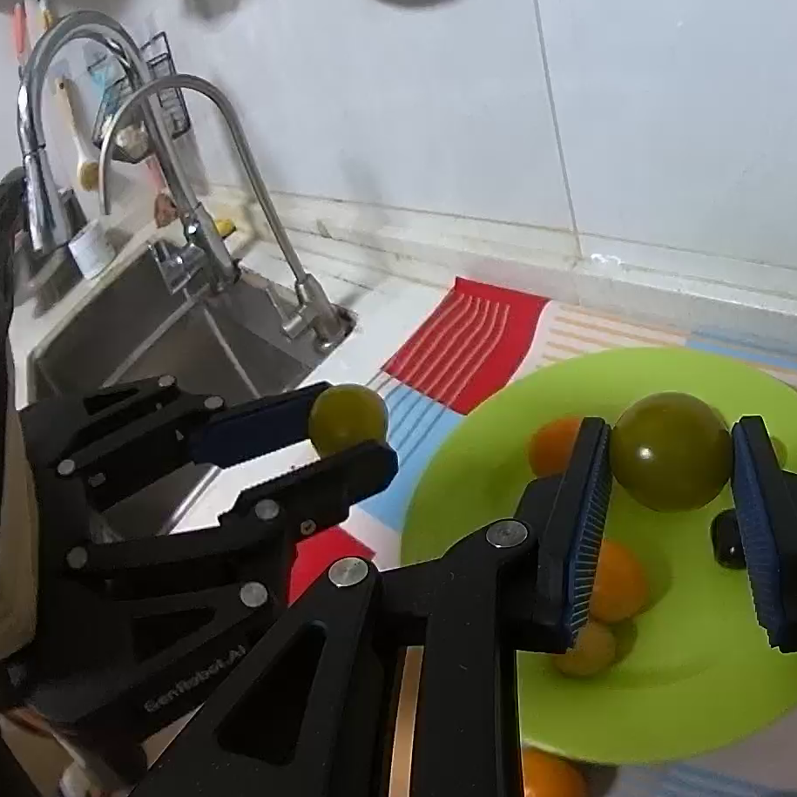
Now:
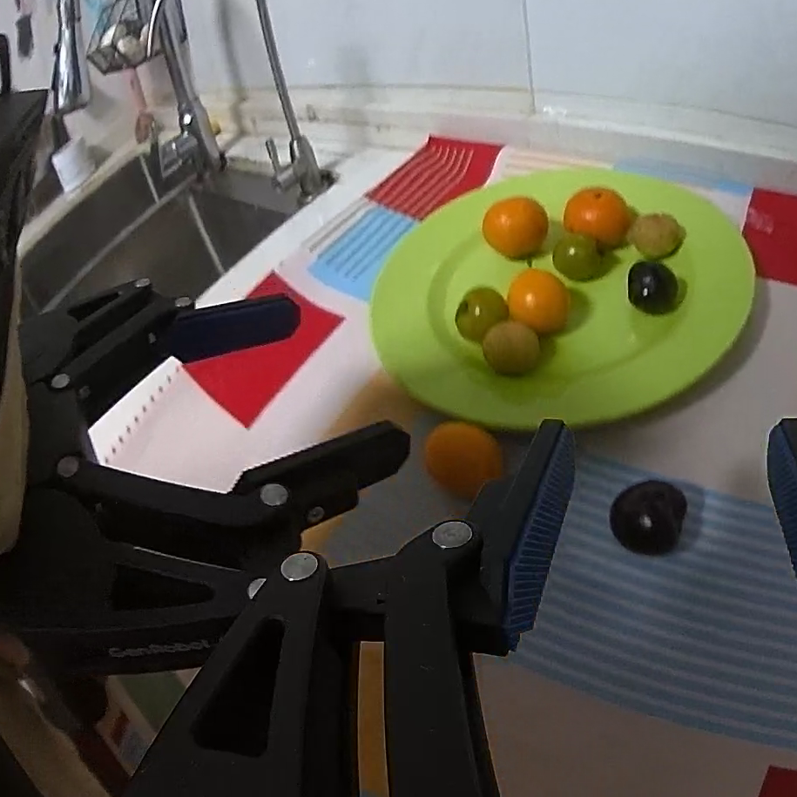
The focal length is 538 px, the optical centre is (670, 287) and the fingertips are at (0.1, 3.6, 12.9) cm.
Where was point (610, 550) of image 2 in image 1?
out of view
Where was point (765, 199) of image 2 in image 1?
out of view
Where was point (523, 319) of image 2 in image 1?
[593, 614]
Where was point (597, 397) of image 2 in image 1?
[680, 715]
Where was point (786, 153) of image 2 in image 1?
out of view
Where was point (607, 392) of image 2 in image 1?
[695, 711]
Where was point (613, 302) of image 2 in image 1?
[694, 564]
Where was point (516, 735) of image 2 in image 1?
out of view
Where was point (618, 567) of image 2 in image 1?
out of view
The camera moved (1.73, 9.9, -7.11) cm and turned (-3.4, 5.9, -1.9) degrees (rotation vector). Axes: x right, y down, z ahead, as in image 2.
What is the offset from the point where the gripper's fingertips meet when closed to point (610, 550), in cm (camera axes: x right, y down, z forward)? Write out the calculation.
Same point in image 1: out of view, so can't triangulate
Depth by eye ~ 19.0 cm
Right of the camera ~ -2.3 cm
Down from the camera ~ 10.2 cm
From the fingertips = (right, down, depth) - fingertips = (-2.3, 10.2, 19.0) - (0.1, 3.6, 12.9) = (-2.4, 6.6, 6.1) cm
If I closed now, would that point be between the fingertips? no
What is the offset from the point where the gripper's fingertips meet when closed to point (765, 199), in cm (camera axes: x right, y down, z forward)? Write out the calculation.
Same point in image 1: out of view, so can't triangulate
Depth by eye ~ 35.5 cm
Right of the camera ~ 6.4 cm
Down from the camera ~ -5.9 cm
From the fingertips = (right, down, depth) - fingertips = (6.4, -5.9, 35.5) - (0.1, 3.6, 12.9) = (6.3, -9.5, 22.6) cm
If I closed now, would that point be between the fingertips? no
